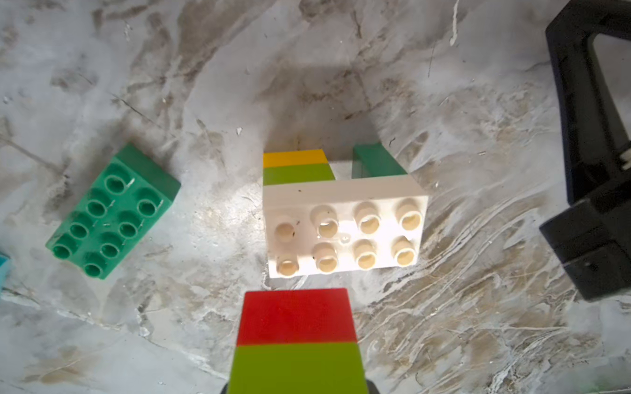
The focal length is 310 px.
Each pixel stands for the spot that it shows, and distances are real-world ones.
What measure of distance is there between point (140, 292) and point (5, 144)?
101 mm

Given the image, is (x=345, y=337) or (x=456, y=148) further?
(x=456, y=148)

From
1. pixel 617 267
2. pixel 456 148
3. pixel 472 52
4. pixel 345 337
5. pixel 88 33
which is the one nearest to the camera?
pixel 345 337

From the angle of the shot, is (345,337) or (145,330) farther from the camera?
(145,330)

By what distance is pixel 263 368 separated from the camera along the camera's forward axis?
8.0 centimetres

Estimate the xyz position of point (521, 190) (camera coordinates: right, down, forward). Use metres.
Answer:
(0.126, -0.003, 0.201)

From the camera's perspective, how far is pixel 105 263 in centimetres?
16.1

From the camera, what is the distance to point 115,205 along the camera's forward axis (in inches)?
5.90

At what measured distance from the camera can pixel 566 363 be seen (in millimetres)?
290

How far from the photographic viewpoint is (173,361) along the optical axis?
225 mm

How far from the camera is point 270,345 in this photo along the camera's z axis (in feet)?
0.28

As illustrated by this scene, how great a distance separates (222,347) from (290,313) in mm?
162

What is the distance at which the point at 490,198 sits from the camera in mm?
200

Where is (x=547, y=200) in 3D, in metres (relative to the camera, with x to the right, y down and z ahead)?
(0.145, 0.003, 0.206)

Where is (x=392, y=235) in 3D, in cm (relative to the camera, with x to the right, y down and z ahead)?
(3.0, 1.5, 12.7)

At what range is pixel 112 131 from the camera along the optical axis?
153 mm

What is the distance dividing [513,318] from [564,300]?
40 millimetres

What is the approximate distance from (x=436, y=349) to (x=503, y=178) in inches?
5.66

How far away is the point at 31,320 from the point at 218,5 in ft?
0.71

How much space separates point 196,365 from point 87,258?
0.394 ft

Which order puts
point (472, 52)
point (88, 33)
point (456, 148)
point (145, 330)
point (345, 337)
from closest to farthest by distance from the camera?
point (345, 337) < point (88, 33) < point (472, 52) < point (456, 148) < point (145, 330)

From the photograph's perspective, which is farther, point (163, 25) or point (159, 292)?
point (159, 292)

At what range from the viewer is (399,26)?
15.2 cm
